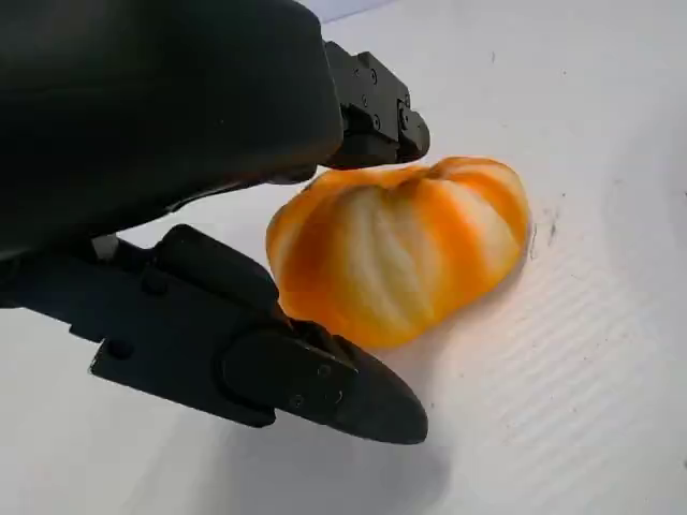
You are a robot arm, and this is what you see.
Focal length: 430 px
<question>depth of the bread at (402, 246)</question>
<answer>5.5 inches</answer>
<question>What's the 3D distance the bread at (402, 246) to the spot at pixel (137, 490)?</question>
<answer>5.7 inches</answer>
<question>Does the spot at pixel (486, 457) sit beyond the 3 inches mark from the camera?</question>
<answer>yes</answer>
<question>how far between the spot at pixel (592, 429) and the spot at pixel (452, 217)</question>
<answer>3.0 inches</answer>
